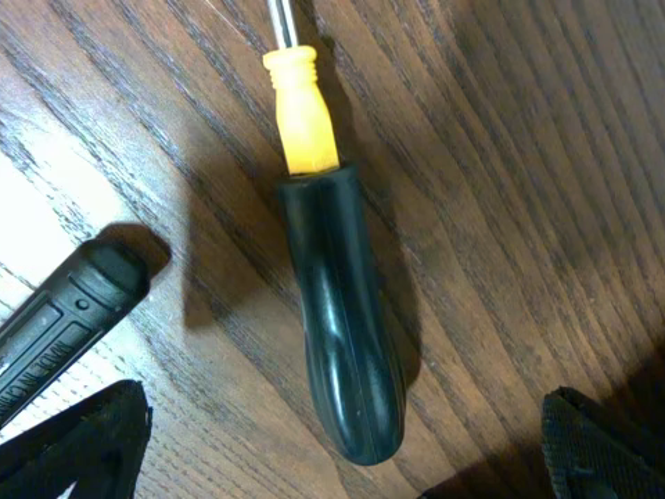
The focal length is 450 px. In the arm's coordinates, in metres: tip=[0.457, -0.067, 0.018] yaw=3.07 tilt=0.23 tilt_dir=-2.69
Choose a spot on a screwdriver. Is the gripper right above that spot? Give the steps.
Screwdriver: pixel (355, 373)
Where the gripper would land: (338, 388)
Offset right in the picture ~ 0.004 m
Offset up in the picture ~ 0.003 m
Picture right, in the arm's axes = (cos(yaw), sin(yaw)) = (cos(3.07), sin(3.07)) = (-0.997, 0.072)
Picture up, in the arm's axes = (-sin(yaw), cos(yaw)) = (-0.072, -0.997)
Move = offset right * picture right + offset up * picture up = 0.004 * (-0.997, 0.072) + 0.003 * (-0.072, -0.997) = (-0.004, -0.003) m
Target = tip + move = (0.457, -0.067) + (-0.004, -0.003) = (0.453, -0.070) m
Distance to move = sqrt((-0.004)**2 + (-0.003)**2) = 0.005 m
Lined up (within 0.02 m)? 0.005 < 0.02, so yes
